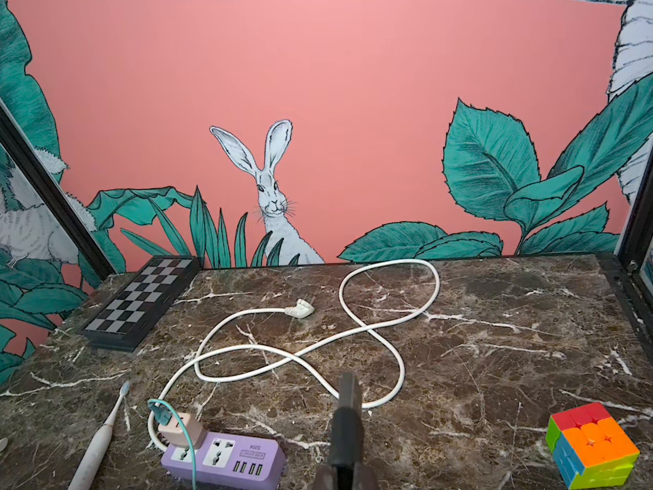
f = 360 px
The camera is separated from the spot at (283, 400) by 51.3 cm.
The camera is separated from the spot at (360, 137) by 64.7 cm.
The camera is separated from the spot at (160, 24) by 62.8 cm.
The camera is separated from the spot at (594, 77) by 52.3 cm.
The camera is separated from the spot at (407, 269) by 69.2 cm.
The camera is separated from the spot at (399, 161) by 65.3 cm.
